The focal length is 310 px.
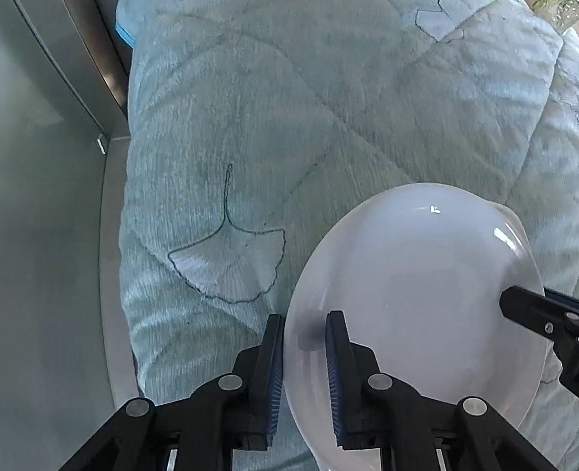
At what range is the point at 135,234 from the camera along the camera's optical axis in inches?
5.23

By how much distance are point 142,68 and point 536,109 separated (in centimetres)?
31.2

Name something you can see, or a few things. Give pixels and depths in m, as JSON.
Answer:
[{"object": "white ceramic bowl", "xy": [409, 320], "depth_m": 0.135}]

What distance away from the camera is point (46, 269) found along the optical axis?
1.336ft

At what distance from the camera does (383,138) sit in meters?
0.161

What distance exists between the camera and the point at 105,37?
32.6 cm

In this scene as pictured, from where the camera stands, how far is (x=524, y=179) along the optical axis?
0.564ft

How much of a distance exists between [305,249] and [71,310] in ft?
1.770

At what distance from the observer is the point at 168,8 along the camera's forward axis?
0.166 metres

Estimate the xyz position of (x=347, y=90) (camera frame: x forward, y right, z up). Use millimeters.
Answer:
(163, 33, 84)

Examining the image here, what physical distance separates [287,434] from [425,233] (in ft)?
0.362

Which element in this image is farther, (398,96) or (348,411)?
(398,96)

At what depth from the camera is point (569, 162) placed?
0.186 meters

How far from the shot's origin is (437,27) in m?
0.194

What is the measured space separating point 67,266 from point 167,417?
0.547 m

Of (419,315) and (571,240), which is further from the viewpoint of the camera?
(571,240)

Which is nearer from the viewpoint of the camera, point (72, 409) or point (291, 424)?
point (291, 424)

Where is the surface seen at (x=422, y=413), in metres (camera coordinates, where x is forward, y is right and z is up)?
(0.062, 0.032, -0.043)
